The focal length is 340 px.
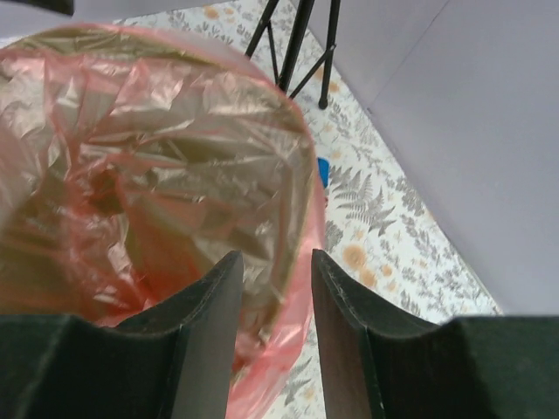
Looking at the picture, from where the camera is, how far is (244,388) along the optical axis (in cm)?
19.2

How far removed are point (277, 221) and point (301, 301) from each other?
54mm

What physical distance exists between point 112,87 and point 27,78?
0.055 metres

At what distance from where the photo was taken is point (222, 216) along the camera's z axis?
0.746 ft

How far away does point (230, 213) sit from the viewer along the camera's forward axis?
0.749ft

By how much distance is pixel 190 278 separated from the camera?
0.225 m

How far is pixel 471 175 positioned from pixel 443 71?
0.550ft

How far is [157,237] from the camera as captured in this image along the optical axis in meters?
0.236

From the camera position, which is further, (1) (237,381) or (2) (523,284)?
(2) (523,284)

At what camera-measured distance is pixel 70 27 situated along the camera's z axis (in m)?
0.252

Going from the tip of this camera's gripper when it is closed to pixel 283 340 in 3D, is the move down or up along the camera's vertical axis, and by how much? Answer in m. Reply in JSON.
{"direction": "down", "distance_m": 0.056}

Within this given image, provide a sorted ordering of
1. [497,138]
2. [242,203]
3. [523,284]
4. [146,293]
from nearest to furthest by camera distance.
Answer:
[242,203] < [146,293] < [497,138] < [523,284]

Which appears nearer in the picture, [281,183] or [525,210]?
[281,183]

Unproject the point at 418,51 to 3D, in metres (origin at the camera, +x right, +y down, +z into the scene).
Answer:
(0.222, -0.258, 0.542)

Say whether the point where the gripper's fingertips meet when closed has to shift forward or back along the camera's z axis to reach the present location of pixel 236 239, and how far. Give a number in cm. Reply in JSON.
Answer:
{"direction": "forward", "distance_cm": 7.0}

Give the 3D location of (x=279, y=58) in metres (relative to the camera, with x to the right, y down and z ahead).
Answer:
(0.000, -0.316, 0.696)

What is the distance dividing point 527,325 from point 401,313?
0.167ft

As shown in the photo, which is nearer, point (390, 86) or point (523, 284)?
point (523, 284)

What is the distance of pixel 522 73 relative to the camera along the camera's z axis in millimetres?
430

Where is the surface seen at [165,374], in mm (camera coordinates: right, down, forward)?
(-19, 26, 55)

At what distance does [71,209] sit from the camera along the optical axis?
0.828ft

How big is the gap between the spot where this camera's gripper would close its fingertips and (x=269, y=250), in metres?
0.069

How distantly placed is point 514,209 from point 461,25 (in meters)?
0.275

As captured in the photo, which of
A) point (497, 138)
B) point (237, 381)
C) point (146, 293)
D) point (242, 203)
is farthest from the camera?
point (497, 138)

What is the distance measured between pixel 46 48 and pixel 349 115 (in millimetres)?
530

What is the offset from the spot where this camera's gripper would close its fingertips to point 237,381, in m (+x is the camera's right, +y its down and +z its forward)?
(-0.022, 0.074, 0.039)

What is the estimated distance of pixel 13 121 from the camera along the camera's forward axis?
0.769 feet
